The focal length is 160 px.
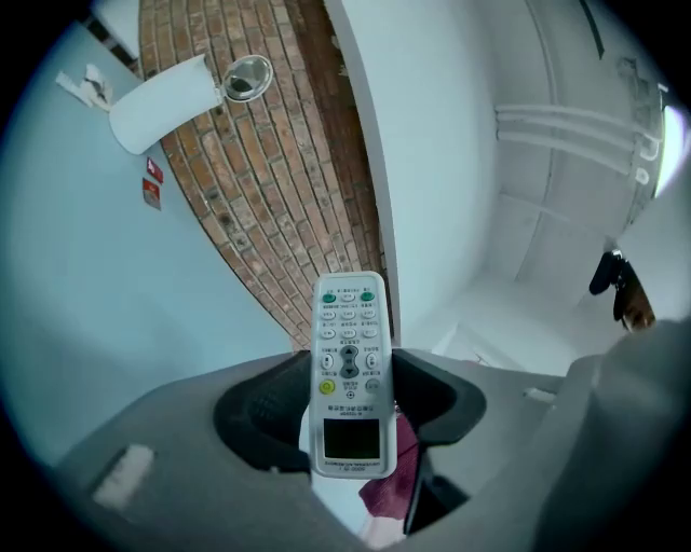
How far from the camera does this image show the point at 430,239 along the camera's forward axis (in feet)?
2.929

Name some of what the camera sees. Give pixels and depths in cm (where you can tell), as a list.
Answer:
- white remote control (350,372): 8.1 cm
- cloth (393,496)

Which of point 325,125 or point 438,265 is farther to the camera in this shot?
point 438,265

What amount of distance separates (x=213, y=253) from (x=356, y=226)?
0.592 meters

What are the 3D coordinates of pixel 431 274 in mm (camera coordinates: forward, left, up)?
(1091, -597, -22)

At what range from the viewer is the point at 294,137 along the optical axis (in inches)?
17.62

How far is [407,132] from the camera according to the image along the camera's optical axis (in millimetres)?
503

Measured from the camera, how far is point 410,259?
2.847 feet

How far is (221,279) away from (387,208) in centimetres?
66.8

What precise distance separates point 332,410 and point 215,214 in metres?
0.615

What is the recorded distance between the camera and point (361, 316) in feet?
0.307

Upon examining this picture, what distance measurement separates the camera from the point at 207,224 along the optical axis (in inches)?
16.92

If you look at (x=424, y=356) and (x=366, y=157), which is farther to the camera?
(x=366, y=157)

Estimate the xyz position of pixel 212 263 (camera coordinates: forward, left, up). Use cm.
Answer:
(40.7, 40.9, 2.3)

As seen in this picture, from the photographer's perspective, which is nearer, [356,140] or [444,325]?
[356,140]

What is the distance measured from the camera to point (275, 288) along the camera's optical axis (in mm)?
673

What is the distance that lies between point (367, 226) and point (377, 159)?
0.317 m

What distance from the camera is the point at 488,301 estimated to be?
156.3 centimetres
